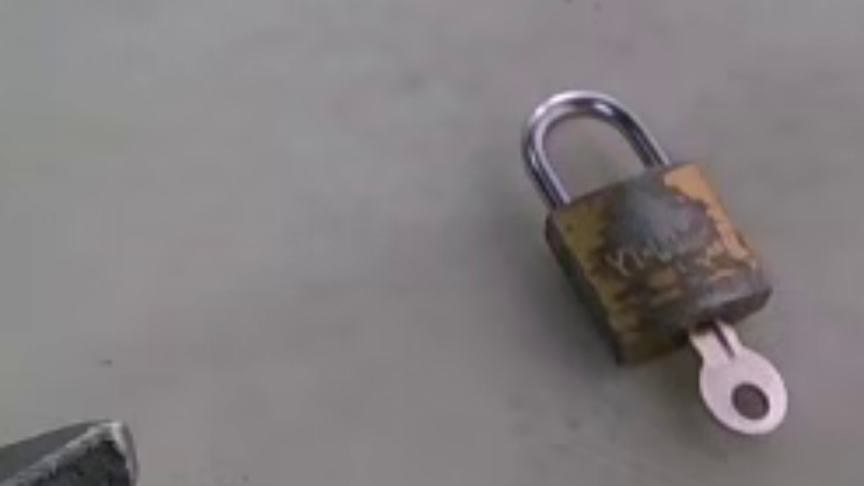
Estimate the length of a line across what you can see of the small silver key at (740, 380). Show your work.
Physical span ≈ 1.6 cm
Opposite edges: (730, 325), (751, 435)
Apparent span = √((751 − 730)² + (435 − 325)²) = 112 px
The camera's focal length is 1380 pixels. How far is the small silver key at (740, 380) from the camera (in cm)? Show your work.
Distance from the camera = focal length × physical span / apparent span = 1380 × 1.6 / 112 = 19.7 cm
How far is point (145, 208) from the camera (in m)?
0.200
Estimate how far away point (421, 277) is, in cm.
19.9
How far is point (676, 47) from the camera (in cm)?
22.0
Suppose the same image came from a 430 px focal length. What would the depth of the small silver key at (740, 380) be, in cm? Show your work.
Distance from the camera = focal length × physical span / apparent span = 430 × 1.6 / 112 = 6.1 cm
